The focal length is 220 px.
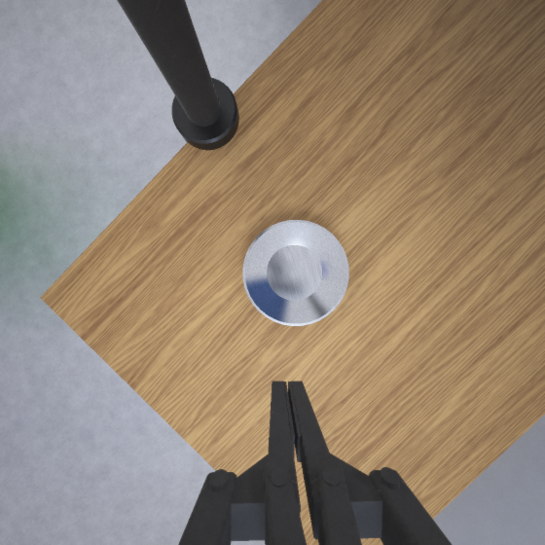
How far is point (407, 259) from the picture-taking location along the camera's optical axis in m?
0.320

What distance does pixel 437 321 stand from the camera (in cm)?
32.1

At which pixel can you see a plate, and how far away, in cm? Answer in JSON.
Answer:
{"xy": [296, 272], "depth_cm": 31.9}

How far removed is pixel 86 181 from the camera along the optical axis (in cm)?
95.2

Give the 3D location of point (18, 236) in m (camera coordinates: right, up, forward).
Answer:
(-1.098, 0.153, 0.963)

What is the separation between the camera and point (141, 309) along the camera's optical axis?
0.329 metres

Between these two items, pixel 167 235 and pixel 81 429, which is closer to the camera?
pixel 167 235

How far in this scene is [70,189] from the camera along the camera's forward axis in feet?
3.129

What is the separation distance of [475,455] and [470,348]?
157 mm

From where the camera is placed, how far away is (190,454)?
969 millimetres

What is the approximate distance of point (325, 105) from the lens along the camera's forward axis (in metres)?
0.317

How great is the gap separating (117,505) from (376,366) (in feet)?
4.539

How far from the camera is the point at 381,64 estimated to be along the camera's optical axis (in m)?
0.314

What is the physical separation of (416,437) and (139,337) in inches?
16.96

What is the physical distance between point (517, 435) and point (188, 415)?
18.87 inches

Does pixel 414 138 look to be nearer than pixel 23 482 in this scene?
Yes

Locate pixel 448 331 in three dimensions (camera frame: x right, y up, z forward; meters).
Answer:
(0.253, -0.085, 0.321)
